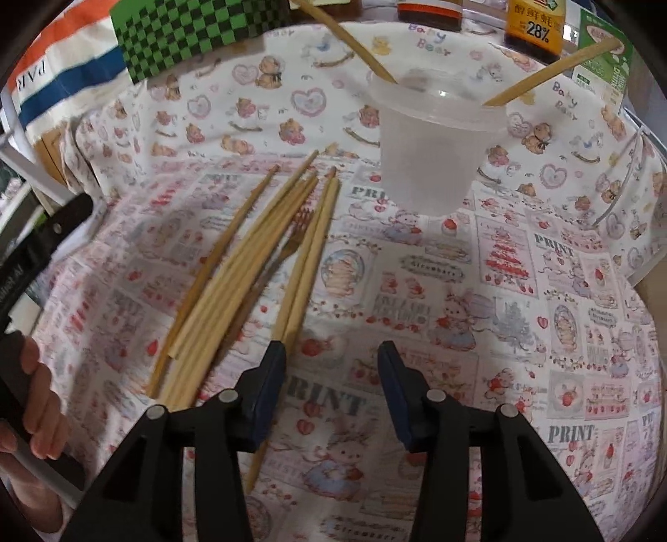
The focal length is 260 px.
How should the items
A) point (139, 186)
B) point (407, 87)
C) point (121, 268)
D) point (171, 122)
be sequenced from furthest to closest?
point (139, 186) > point (171, 122) > point (121, 268) > point (407, 87)

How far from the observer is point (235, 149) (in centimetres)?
26.7

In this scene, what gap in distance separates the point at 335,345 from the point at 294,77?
230 mm

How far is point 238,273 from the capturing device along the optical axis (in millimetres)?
164

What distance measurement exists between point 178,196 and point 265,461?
0.27 metres

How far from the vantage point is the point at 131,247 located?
0.655 ft

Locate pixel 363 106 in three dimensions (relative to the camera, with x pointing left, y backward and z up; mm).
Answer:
(-29, -193, 161)

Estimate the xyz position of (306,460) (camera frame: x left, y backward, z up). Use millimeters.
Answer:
(12, -103, -89)

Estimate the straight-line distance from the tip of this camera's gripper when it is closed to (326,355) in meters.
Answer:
0.008

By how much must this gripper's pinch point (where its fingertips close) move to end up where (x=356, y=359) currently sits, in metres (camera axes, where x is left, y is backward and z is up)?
(-0.012, -0.004, -0.005)

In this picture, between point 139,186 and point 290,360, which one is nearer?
point 290,360

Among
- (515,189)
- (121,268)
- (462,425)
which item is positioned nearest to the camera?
(462,425)

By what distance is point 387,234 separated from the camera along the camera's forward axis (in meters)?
0.18

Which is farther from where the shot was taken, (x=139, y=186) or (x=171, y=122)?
(x=139, y=186)

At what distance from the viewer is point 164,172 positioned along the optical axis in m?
0.28

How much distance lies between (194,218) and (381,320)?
18.9cm

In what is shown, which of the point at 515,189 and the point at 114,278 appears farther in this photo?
the point at 515,189

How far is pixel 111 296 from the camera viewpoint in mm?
167

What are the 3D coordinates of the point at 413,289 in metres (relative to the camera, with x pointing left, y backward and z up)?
(-0.051, -0.154, -0.005)

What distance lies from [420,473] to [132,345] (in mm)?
202

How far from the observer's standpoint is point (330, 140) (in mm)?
234

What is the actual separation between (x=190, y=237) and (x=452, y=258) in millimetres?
211

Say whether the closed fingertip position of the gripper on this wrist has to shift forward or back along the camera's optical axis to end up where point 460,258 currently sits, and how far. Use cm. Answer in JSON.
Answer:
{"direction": "forward", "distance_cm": 3.6}

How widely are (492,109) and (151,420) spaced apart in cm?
21.1

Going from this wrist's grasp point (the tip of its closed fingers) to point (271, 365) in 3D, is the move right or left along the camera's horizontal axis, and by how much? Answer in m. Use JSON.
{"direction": "left", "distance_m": 0.025}

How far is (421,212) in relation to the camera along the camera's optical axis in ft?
0.62

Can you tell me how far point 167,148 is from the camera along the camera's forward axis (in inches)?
10.63
